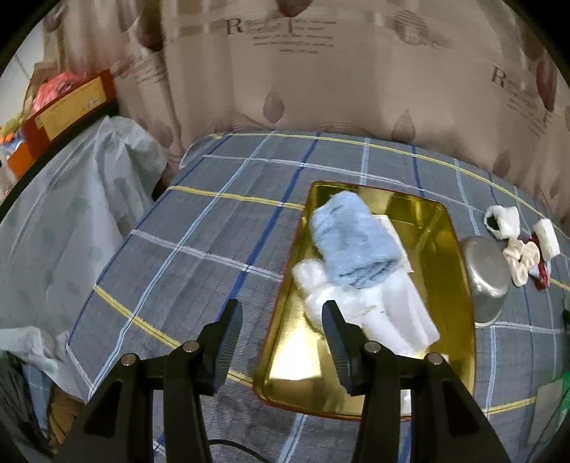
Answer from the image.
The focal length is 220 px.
[request] So which is further, point (262, 93) or point (123, 104)?
[reply] point (123, 104)
[request] quick q: point (191, 351) farther from cam than point (257, 386)?
[reply] no
[request] I'd like the distance from the camera to point (355, 162). Round it.
[reply] ~35 centimetres
[request] Please verify whether the lens is less than 30 centimetres from point (387, 319).
[reply] yes
[request] what is distance between point (372, 333) and point (355, 162)
Round it.
[reply] ~30 centimetres
[request] If I drew a straight line from point (387, 319) to point (262, 93), how long would it be? Round it.
[reply] ~49 centimetres
[request] Distance of point (372, 333) from the lens? Round it.
[reply] ~16 centimetres
